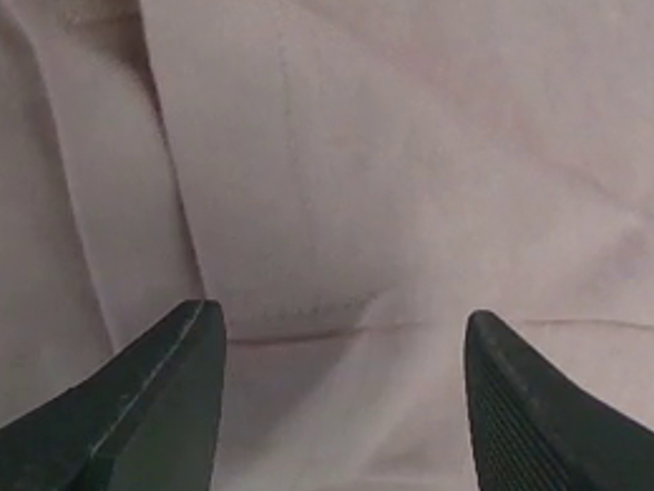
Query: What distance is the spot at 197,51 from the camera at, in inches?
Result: approximately 6.0 inches
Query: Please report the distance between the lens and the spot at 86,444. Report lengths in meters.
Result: approximately 0.091 meters
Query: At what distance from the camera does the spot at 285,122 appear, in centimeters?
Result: approximately 16.2 centimeters
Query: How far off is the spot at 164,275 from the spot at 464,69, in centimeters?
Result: approximately 6.1 centimeters
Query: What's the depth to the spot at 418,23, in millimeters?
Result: approximately 162 millimeters
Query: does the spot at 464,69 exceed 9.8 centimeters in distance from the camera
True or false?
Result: true
